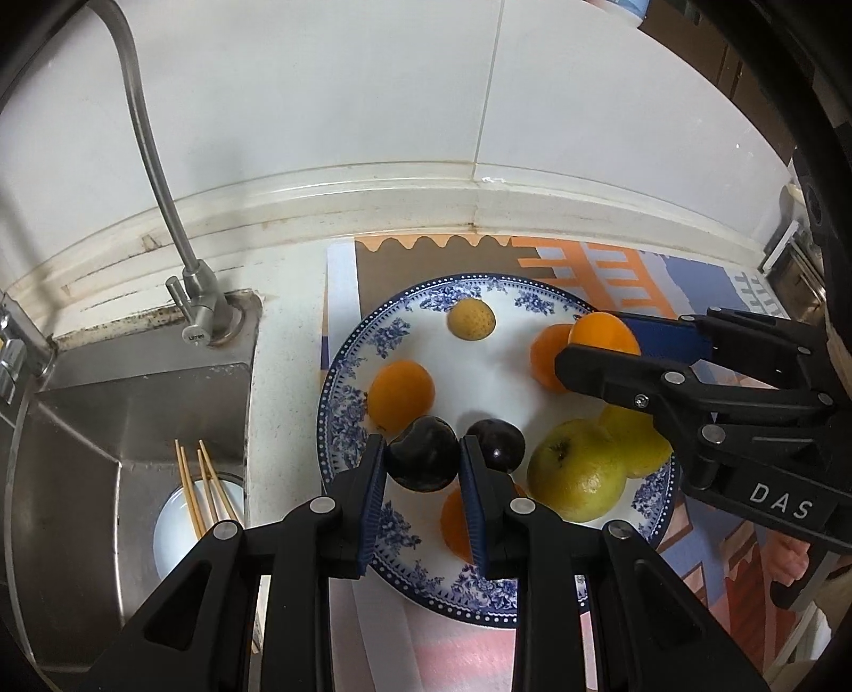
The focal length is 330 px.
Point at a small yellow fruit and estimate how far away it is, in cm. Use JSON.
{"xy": [471, 319], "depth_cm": 19.0}
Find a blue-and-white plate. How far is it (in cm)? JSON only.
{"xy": [346, 404], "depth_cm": 16.3}
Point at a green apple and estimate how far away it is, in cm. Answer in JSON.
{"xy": [577, 476], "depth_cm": 11.6}
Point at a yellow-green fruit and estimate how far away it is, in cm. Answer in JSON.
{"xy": [637, 445], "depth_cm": 13.2}
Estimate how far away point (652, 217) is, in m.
0.292
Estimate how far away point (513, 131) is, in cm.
21.8
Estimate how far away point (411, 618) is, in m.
0.115
